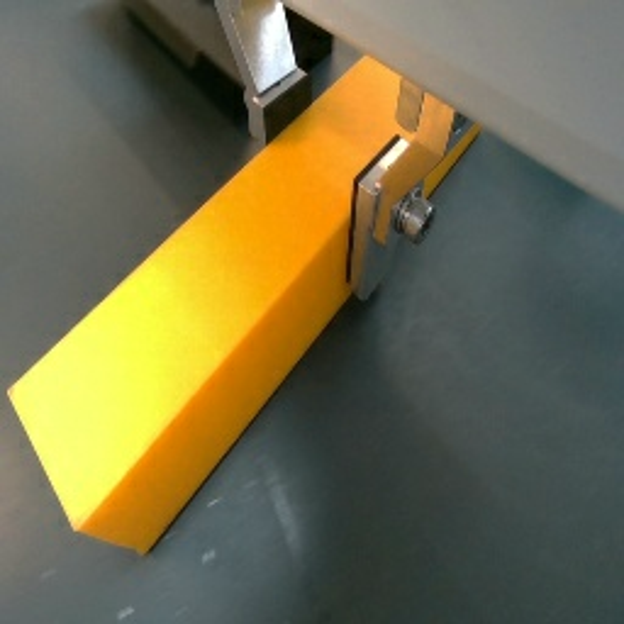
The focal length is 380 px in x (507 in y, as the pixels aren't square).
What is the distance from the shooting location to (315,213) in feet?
0.38

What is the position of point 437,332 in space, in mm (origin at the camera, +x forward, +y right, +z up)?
(146, 51, -6)

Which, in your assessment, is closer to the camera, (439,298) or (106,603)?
(106,603)

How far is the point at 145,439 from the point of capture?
88 mm

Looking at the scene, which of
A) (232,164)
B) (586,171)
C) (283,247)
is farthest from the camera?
(232,164)

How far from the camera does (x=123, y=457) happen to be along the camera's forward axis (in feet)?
0.28

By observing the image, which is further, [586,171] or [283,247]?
[283,247]

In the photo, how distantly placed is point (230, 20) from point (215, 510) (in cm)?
11.5

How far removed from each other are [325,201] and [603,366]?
0.12 metres

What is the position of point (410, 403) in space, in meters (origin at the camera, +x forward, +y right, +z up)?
(0.135, 0.038, -0.024)

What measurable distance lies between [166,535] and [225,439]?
0.094 ft

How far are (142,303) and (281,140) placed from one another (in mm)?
62

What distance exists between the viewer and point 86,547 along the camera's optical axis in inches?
4.61

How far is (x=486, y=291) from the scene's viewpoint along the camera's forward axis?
6.03 inches

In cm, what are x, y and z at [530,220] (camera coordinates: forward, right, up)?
(16.7, 10.0, 3.0)

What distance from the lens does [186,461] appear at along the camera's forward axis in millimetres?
106

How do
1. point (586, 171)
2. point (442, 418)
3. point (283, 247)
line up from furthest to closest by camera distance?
point (442, 418)
point (283, 247)
point (586, 171)

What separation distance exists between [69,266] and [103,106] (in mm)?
75

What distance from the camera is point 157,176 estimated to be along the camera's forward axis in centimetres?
17.4

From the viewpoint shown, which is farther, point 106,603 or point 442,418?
point 442,418

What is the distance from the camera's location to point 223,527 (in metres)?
0.12

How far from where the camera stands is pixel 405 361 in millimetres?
141

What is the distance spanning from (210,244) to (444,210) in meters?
0.11
